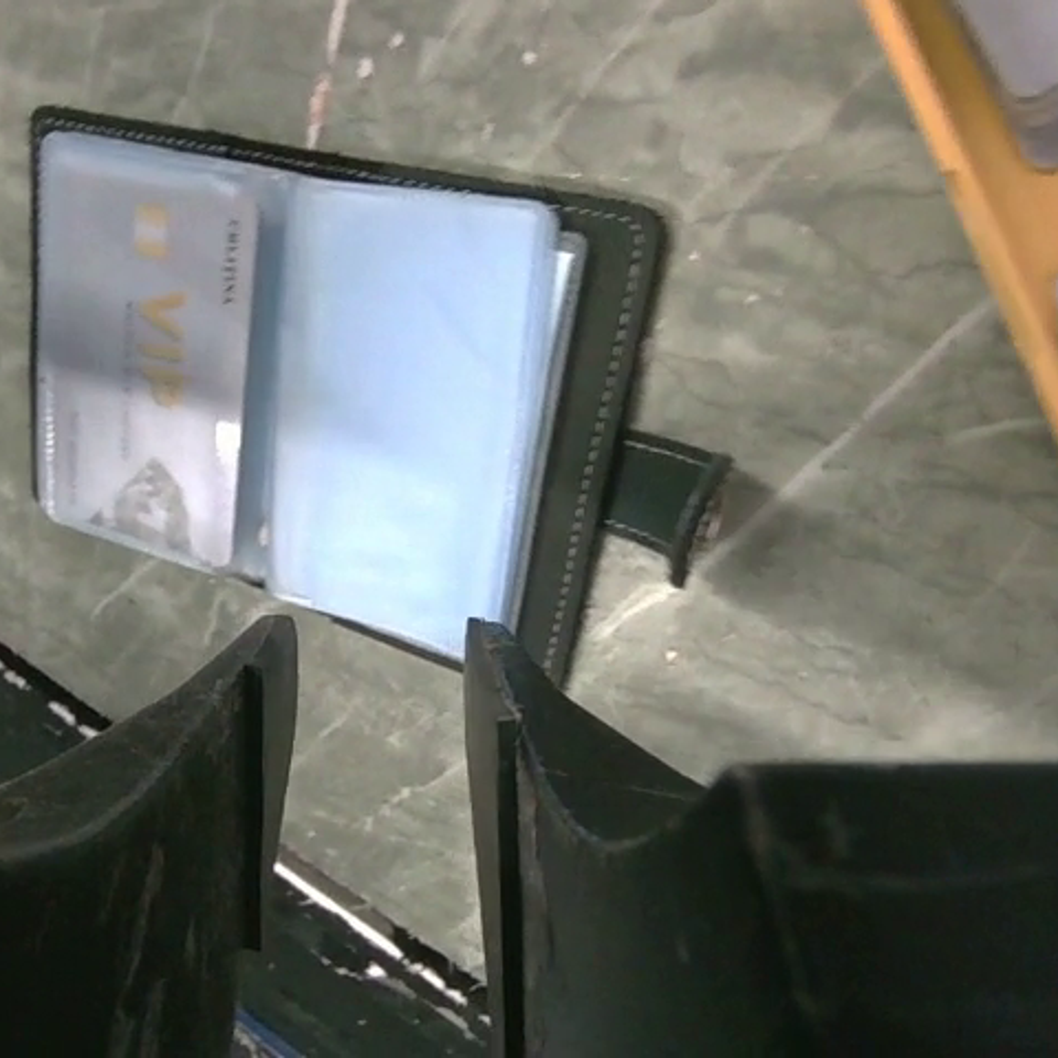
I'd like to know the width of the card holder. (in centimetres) 10
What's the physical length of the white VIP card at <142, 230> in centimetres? 9
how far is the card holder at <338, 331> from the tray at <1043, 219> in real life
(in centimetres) 13
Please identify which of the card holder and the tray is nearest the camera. tray
